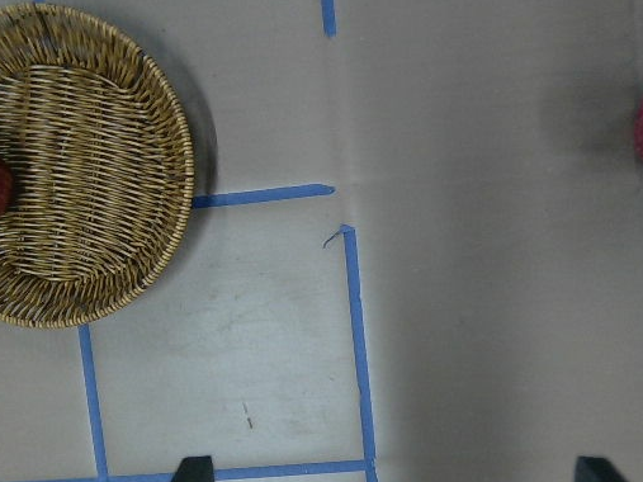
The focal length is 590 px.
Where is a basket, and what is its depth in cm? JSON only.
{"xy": [46, 83], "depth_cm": 47.6}
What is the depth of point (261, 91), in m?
0.471
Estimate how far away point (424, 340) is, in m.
0.488
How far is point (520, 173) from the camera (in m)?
0.467
